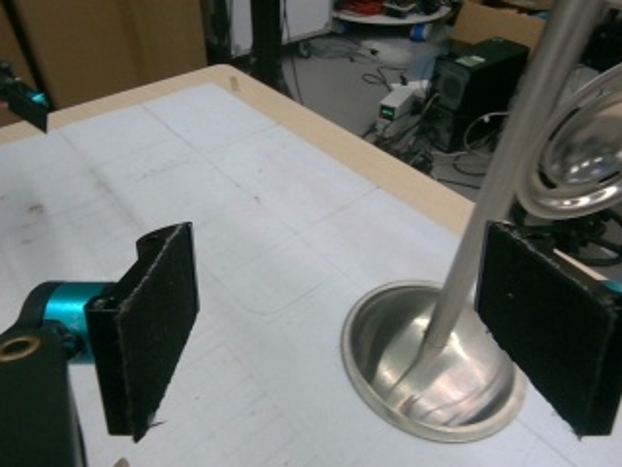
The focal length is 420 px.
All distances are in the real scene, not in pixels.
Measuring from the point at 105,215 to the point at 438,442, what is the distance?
39.8 cm

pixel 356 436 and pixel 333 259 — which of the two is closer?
pixel 356 436

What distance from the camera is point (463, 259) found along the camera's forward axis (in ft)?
0.905

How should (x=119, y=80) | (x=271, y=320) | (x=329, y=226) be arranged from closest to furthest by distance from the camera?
(x=271, y=320)
(x=329, y=226)
(x=119, y=80)

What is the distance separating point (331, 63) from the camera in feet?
7.985

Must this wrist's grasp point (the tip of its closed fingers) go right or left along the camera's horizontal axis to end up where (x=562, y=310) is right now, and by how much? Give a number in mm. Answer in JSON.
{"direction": "right", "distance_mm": 41}

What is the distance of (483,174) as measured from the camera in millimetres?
1677

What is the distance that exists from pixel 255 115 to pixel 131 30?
147.8 centimetres

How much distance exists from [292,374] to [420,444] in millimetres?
105

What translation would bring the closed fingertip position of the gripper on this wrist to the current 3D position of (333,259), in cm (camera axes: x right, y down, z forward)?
(1.8, 2.0, 31.4)

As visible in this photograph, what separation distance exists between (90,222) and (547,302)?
1.547ft

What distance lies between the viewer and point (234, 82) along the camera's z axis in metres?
0.769

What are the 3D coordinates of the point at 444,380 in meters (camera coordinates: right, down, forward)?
(0.102, 0.113, 0.329)

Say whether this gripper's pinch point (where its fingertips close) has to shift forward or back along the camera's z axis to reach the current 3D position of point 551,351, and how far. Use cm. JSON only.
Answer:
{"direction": "back", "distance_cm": 3.2}

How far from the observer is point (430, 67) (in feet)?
7.979

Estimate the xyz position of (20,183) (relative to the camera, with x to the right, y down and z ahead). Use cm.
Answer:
(-35.7, -6.1, 50.1)

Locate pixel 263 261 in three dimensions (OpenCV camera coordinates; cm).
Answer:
(-4.8, 2.8, 42.2)

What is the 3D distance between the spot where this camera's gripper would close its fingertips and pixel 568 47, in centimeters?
15.7

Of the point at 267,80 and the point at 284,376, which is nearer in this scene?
the point at 284,376

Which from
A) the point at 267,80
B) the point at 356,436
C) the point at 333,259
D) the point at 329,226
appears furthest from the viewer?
the point at 267,80

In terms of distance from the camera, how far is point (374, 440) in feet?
0.985

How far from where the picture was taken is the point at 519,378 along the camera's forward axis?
0.334 metres

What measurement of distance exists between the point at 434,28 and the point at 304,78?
117.2cm

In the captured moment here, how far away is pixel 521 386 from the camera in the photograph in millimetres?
330

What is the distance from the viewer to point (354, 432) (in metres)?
0.304

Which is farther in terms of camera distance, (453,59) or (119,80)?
(119,80)

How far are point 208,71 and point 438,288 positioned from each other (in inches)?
24.80
